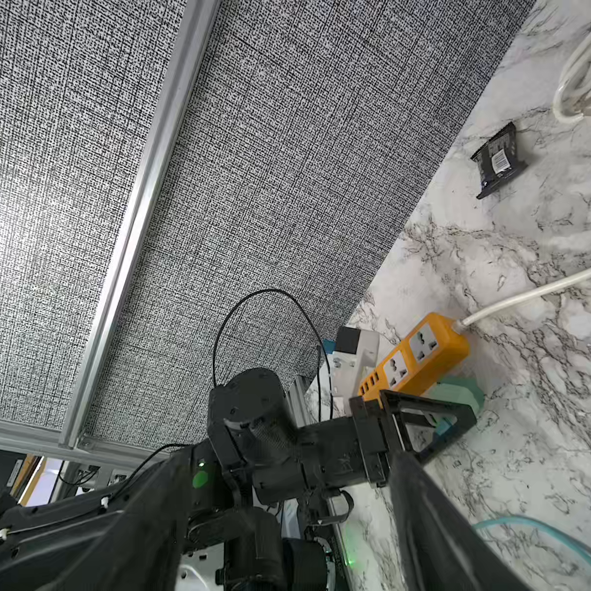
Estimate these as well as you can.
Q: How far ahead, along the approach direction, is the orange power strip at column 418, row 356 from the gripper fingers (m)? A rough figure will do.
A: 0.25
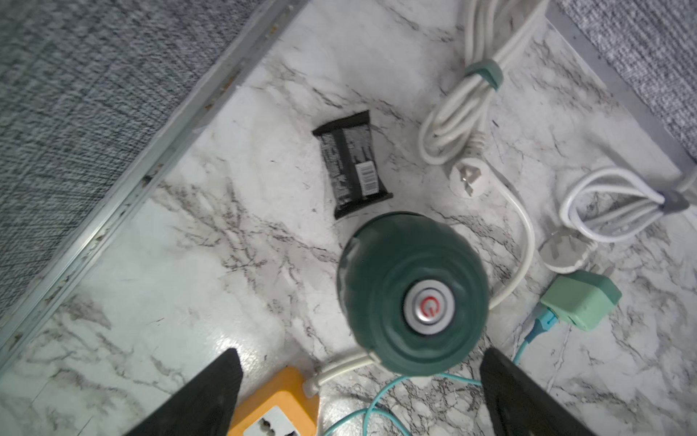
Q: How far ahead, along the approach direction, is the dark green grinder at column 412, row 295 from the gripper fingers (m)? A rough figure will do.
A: 0.03
